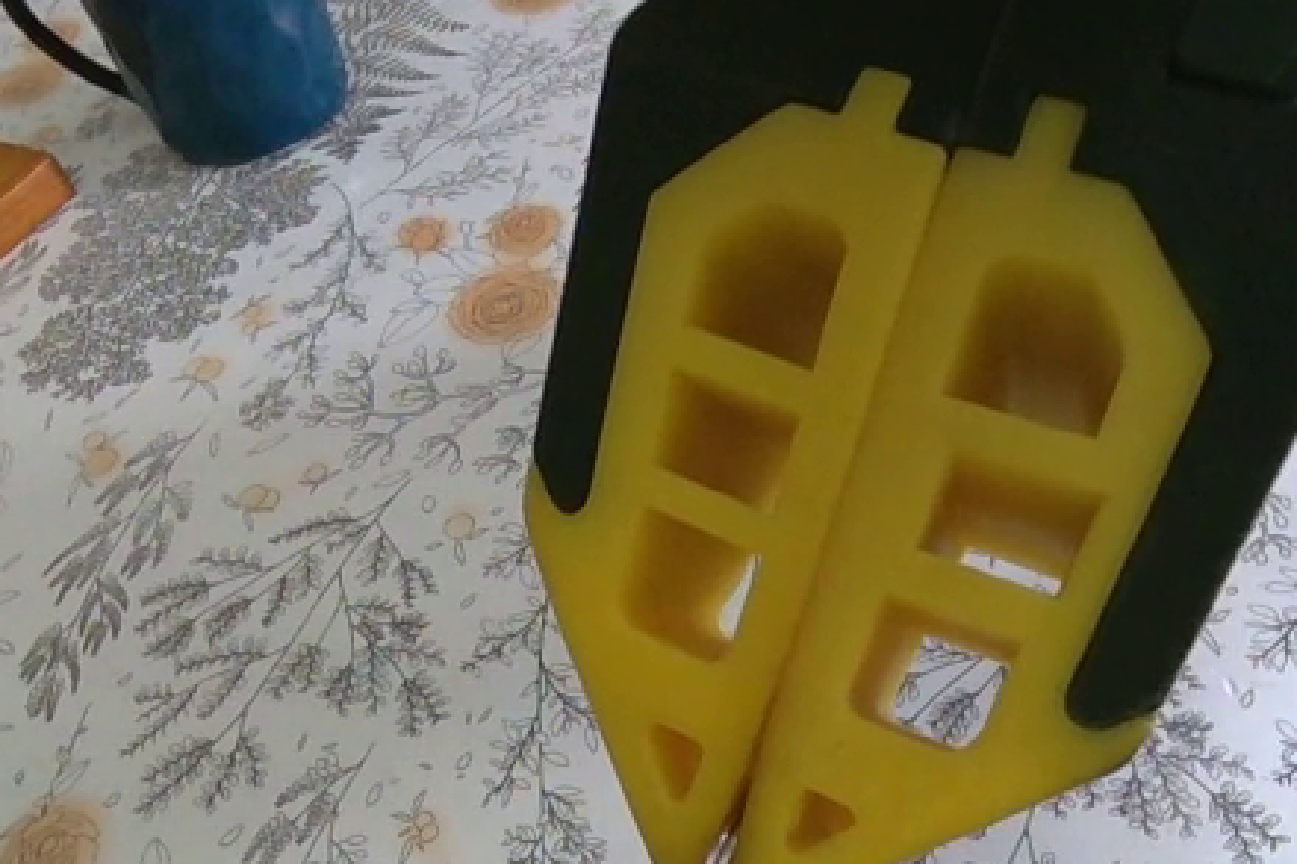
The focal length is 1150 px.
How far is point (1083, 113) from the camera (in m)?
0.069
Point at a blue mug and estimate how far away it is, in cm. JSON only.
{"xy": [193, 16], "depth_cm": 41.1}
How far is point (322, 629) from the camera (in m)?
0.321
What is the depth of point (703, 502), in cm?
8.6
